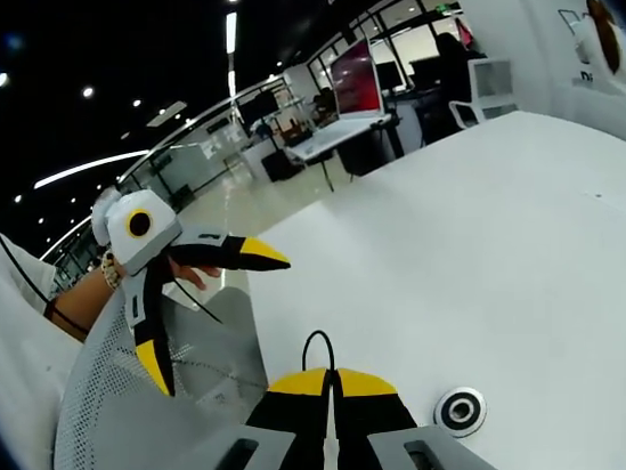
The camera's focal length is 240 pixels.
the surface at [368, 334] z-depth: 0.232 m.
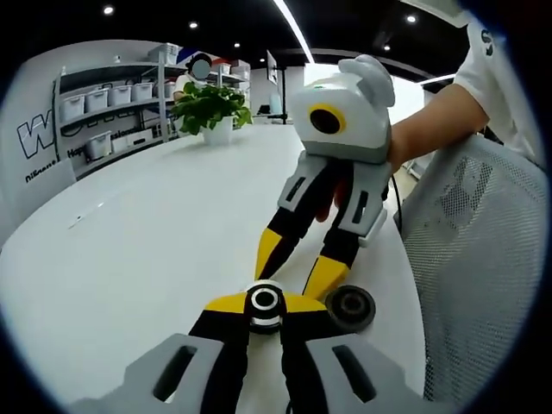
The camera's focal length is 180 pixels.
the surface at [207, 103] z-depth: 0.620 m.
